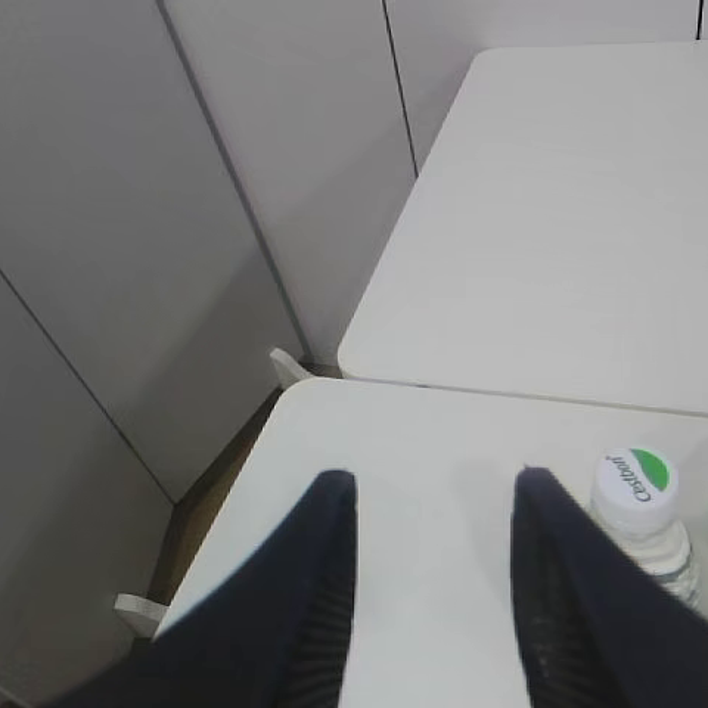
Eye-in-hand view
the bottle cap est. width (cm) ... 3.0
